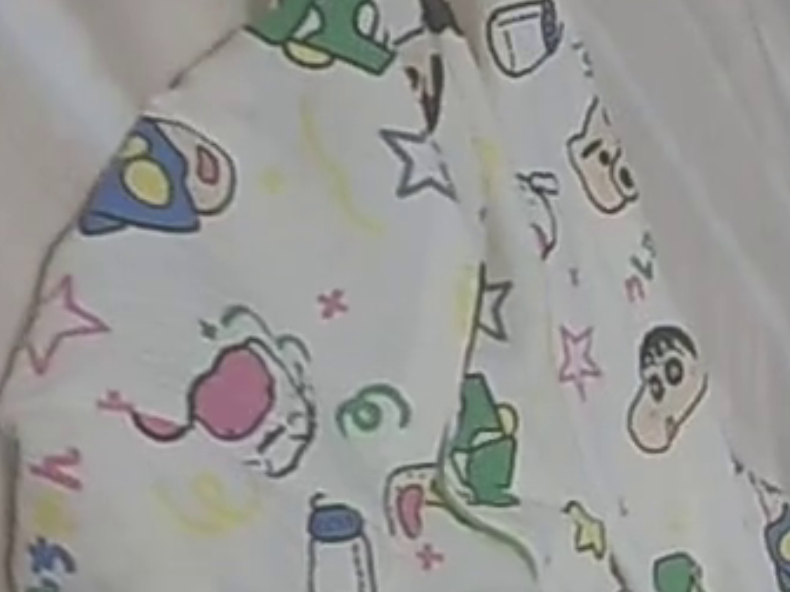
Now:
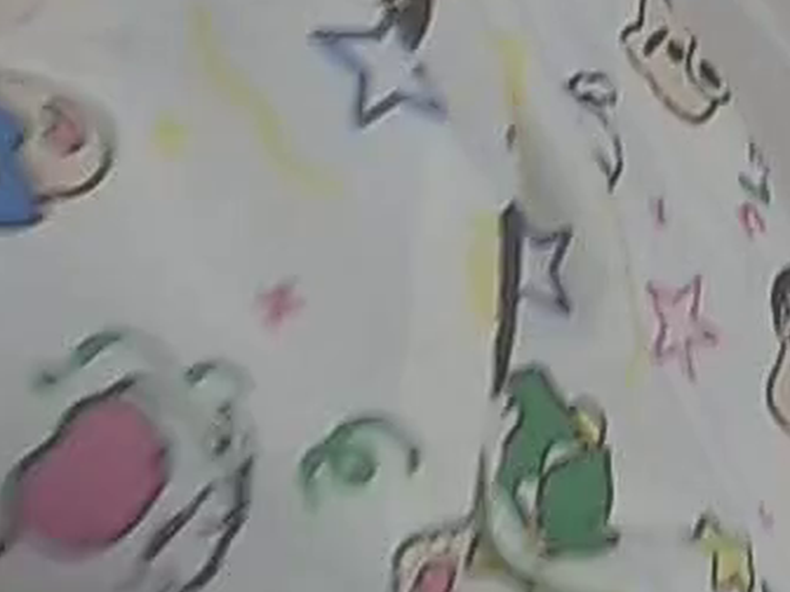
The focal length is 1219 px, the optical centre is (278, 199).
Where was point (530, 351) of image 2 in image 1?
[477, 362]
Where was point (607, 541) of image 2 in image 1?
[510, 501]
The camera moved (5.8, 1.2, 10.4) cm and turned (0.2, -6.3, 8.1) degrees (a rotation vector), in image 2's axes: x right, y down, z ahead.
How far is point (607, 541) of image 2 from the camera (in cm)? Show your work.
In image 1: (510, 501)
Lens distortion: too large to triangulate
Depth ≈ 25.1 cm
